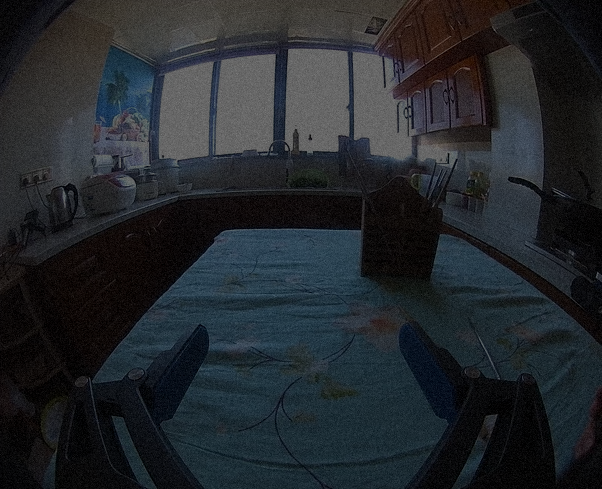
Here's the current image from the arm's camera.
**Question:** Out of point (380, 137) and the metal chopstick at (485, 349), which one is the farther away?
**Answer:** point (380, 137)

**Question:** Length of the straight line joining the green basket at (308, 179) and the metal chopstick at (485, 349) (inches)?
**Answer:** 66.0 in

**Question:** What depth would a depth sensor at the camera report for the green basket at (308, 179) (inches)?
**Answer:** 68.1 in

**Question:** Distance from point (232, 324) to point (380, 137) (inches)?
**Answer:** 92.5 in

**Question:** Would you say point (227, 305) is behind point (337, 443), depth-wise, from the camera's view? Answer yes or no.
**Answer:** yes

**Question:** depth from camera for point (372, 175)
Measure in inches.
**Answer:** 74.5 in

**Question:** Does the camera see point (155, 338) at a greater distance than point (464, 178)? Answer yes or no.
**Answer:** no

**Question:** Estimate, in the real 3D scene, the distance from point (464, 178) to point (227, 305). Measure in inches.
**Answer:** 69.8 in

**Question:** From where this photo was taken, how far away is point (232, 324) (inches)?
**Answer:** 12.0 in

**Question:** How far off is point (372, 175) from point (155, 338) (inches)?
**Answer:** 78.4 in

